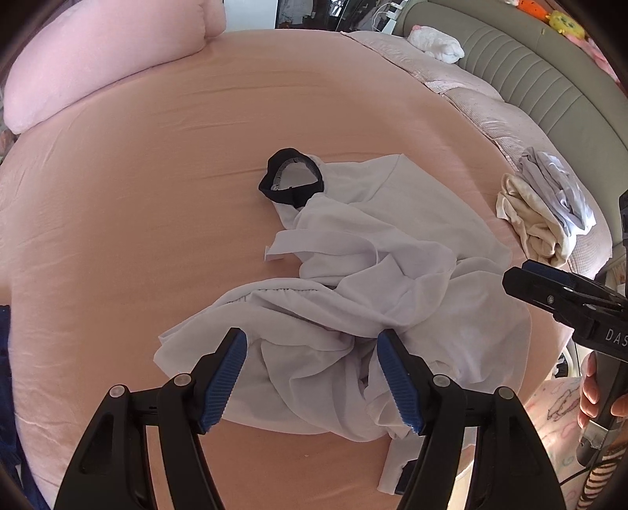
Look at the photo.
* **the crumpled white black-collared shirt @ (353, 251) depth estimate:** 159 mm
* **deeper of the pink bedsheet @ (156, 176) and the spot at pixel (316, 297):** The pink bedsheet @ (156, 176)
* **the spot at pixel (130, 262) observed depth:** 177 mm
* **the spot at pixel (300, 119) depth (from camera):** 298 mm
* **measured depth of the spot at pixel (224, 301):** 139 mm
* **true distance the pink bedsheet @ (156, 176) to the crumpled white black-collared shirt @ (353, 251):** 235 mm
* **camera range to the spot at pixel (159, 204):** 207 mm
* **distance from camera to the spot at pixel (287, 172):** 236 mm
